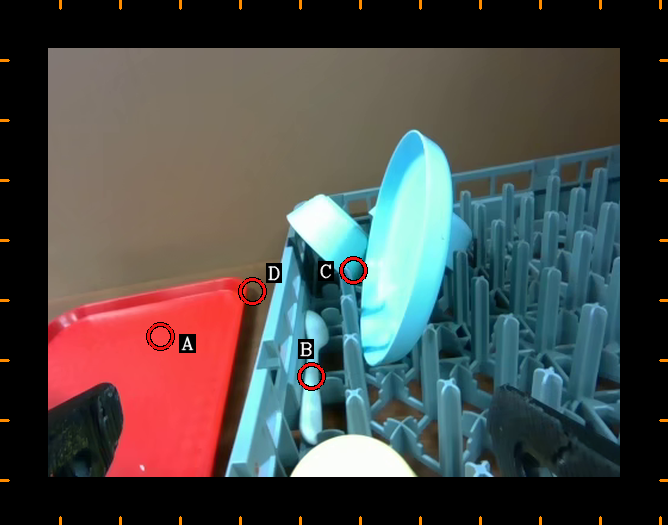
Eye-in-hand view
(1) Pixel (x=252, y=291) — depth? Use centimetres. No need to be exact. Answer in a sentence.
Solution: The distance between the camera and pixel (x=252, y=291) comes out to 55 centimeters.
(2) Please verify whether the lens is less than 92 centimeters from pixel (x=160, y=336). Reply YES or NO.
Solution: YES
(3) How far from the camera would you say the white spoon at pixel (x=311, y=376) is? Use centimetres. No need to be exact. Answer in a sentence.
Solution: Relative to the camera, the white spoon at pixel (x=311, y=376) sits at a depth of 32 centimeters.
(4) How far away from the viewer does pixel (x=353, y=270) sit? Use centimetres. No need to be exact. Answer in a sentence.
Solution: The distance from the camera to pixel (x=353, y=270) is 41 centimeters.
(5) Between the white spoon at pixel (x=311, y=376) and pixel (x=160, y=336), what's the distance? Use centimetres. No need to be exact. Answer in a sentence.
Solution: The vector from the white spoon at pixel (x=311, y=376) to pixel (x=160, y=336) has a length of 26 centimeters.
